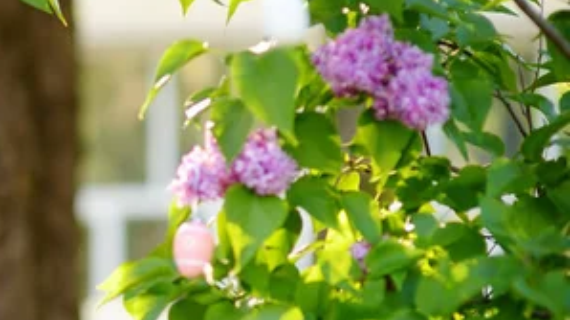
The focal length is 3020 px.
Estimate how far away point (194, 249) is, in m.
4.160
